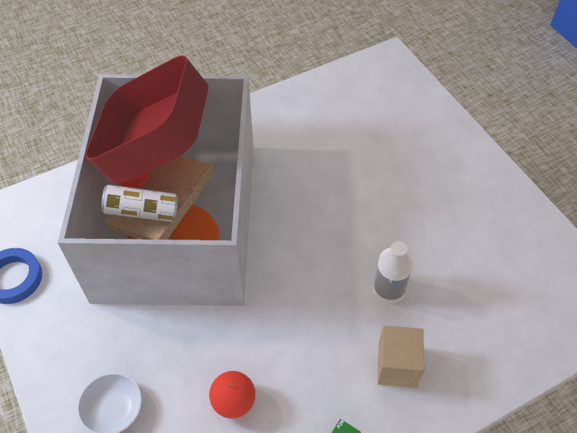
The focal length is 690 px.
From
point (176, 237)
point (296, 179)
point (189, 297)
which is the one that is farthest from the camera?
point (296, 179)

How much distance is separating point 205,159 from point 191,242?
420 millimetres

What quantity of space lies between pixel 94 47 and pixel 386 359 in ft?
6.417

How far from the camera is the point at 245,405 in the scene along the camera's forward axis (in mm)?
1158

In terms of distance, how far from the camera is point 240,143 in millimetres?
1271

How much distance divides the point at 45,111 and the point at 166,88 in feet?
4.183

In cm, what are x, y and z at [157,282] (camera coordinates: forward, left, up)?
(125.5, 24.0, -12.1)

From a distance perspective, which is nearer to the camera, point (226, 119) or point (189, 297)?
point (189, 297)

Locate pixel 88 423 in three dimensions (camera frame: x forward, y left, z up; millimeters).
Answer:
(1181, 345, -356)

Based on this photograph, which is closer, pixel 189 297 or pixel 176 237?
pixel 189 297

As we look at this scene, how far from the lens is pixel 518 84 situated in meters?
2.529

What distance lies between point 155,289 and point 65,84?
1523 millimetres

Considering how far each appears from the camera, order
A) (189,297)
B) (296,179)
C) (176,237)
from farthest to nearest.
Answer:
(296,179)
(176,237)
(189,297)

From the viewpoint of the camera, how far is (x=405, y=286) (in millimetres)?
1290

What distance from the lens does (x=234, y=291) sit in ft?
4.198

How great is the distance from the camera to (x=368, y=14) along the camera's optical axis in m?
2.757

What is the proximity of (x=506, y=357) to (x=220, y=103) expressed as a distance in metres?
0.753

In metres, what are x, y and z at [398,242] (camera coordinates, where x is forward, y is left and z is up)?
(1.227, -0.197, -0.047)

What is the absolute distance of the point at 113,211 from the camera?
1.241m

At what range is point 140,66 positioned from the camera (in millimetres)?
2590

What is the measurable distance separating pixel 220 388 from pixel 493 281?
1.903 feet

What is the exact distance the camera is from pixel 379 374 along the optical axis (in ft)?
3.951

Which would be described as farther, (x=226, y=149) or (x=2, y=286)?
(x=226, y=149)
